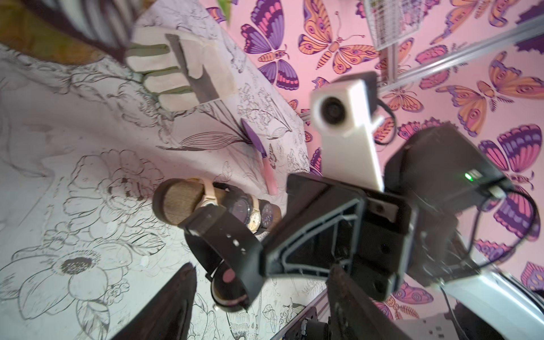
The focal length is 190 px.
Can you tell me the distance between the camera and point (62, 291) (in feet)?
0.590

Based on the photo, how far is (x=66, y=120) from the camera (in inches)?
8.21

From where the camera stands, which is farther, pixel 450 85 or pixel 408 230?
pixel 450 85

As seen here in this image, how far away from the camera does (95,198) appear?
0.706 ft

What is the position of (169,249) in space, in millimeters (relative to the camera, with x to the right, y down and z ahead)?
(-134, 111, 272)

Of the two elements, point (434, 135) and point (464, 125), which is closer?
point (434, 135)

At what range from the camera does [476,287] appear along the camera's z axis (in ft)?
0.703

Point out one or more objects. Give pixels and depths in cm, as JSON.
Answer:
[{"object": "watch", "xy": [223, 242], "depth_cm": 10.3}]

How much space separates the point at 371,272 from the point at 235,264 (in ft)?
0.336

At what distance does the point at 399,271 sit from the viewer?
5.22 inches

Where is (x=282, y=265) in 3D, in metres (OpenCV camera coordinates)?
(0.012, 0.057, 0.116)

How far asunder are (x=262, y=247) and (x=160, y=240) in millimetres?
215

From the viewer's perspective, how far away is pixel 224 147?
42.0 cm

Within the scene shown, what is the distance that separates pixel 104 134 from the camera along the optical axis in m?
0.236

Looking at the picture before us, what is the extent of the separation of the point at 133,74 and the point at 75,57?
0.225 ft

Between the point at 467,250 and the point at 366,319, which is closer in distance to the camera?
the point at 366,319

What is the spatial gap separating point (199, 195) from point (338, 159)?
6.33 inches

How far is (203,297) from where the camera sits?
0.301 m
